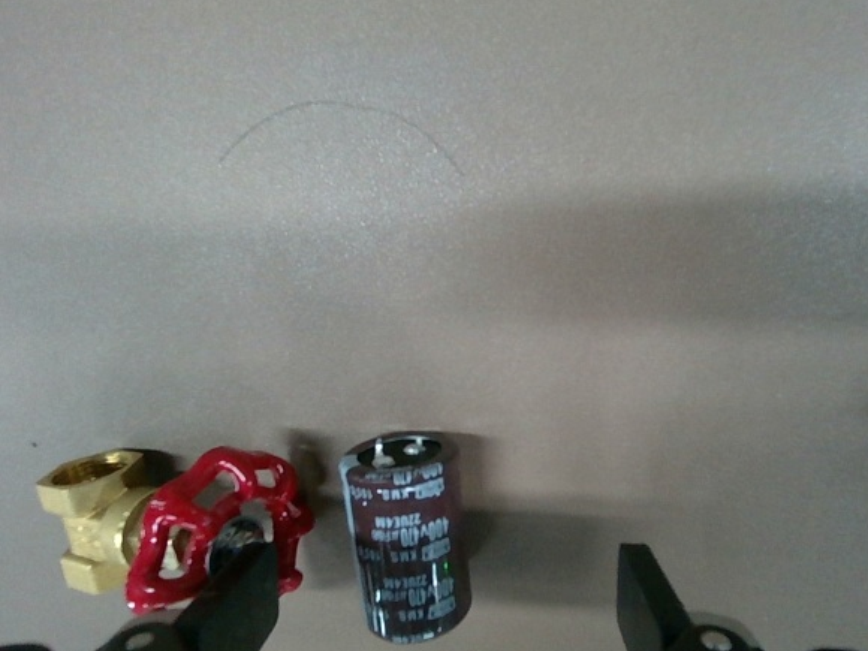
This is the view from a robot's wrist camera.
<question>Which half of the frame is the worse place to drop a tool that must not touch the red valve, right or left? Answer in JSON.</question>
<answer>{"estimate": "left"}</answer>
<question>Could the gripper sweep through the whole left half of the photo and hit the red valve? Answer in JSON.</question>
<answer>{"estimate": "yes"}</answer>
